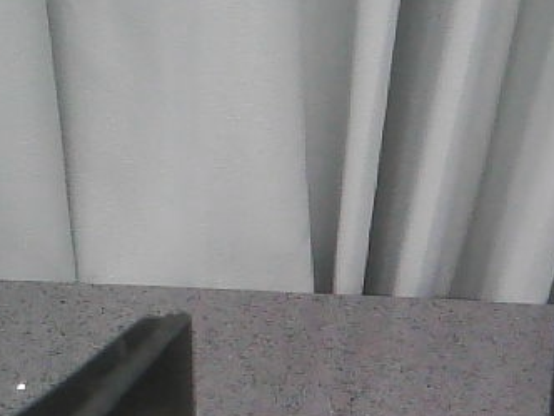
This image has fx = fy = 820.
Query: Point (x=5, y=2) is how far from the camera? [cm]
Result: Around 56.0cm
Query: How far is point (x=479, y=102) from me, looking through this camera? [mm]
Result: Around 641mm
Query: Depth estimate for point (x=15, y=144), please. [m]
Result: Around 0.616m
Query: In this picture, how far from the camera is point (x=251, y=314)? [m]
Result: Around 0.668m
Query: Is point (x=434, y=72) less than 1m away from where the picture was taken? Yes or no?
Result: Yes
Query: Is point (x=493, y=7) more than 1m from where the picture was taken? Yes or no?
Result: No
